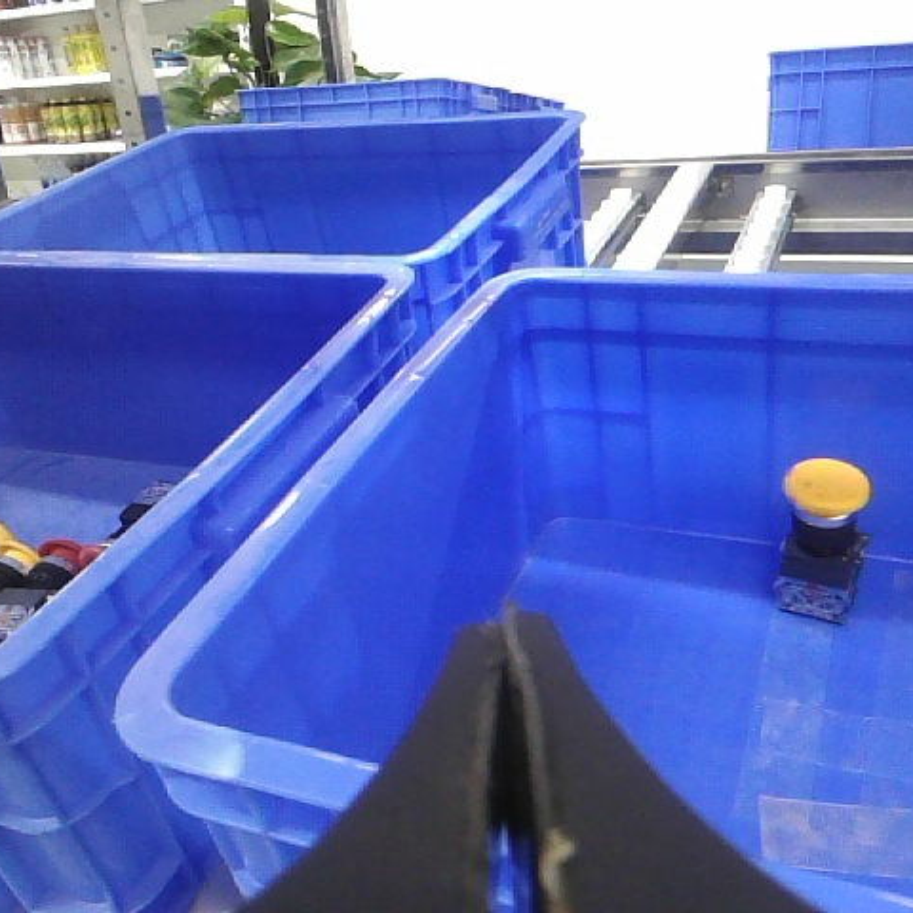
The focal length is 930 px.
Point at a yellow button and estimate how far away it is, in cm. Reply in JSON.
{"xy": [824, 485], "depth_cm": 41.7}
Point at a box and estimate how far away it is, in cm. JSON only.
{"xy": [354, 175], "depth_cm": 82.6}
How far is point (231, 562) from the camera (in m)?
0.30
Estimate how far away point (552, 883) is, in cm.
6.5
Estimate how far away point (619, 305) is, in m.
0.45
